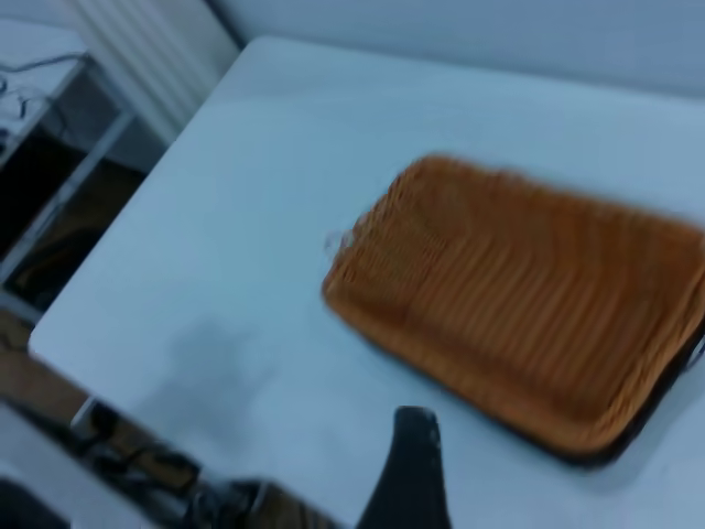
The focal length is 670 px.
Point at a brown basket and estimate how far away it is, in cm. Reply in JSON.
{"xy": [517, 297], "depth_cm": 67.5}
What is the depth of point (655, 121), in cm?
74.2
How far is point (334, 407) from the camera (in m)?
0.70
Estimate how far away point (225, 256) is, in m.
0.88
